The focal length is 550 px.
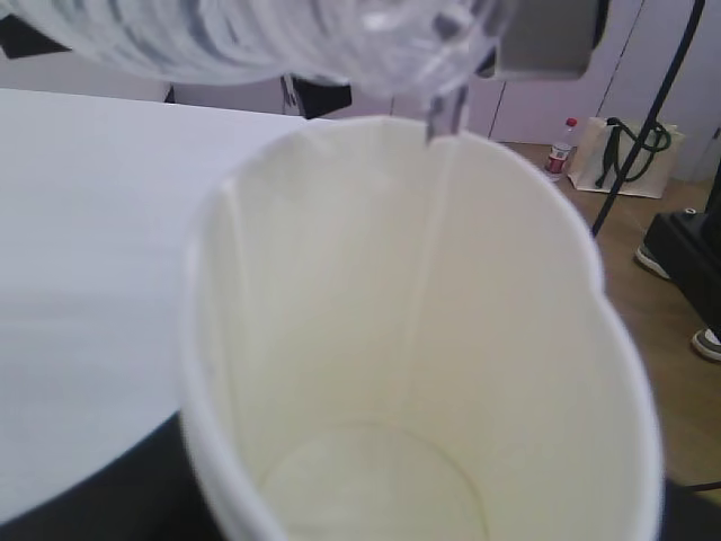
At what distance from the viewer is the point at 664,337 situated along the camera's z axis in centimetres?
147.1

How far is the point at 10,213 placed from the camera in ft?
1.025

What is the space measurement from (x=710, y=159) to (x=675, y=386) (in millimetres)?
1371

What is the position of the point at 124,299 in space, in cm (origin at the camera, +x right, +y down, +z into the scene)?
(-11.5, 2.3, 27.2)

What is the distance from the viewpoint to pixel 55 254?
29.1cm

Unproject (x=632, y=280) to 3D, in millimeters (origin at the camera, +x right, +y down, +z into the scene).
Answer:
(809, 83, 1663)

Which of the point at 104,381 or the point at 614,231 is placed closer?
the point at 104,381

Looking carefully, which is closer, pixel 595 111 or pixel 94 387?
pixel 94 387

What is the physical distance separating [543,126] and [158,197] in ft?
6.891

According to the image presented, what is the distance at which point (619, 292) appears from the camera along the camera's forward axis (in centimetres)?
160.3

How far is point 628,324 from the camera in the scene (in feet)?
4.916

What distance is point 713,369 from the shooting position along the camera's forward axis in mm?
1402

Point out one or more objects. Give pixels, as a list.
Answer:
- water (442, 116)

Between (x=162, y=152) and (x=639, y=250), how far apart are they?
5.554ft

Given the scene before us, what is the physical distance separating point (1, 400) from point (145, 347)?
0.184 ft

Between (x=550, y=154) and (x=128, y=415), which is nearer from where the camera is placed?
(x=128, y=415)

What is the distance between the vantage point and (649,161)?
2.037 meters

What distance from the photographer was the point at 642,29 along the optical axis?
79.13 inches
